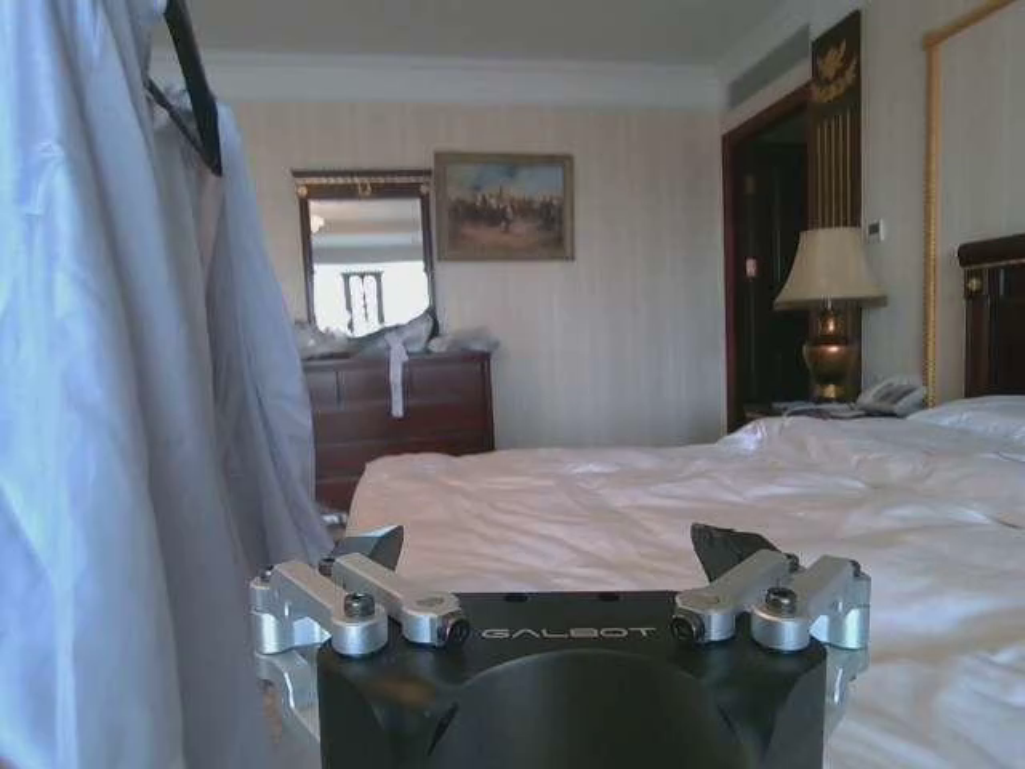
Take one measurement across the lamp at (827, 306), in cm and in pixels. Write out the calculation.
Actual span ≈ 58.2 cm
Edge pixels: (806, 362), (856, 229)
Span in the image = √((856 - 806)² + (362 - 229)²) = 142 px
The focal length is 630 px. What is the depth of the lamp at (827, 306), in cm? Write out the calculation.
Distance = focal length · actual span / span in the image = 630 · 58.2 / 142 = 258.2 cm
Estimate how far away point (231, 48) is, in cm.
330.1
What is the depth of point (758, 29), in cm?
340.9
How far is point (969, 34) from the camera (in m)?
2.231
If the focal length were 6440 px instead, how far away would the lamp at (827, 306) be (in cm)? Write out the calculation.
Distance = focal length · actual span / span in the image = 6440 · 58.2 / 142 = 2639.5 cm
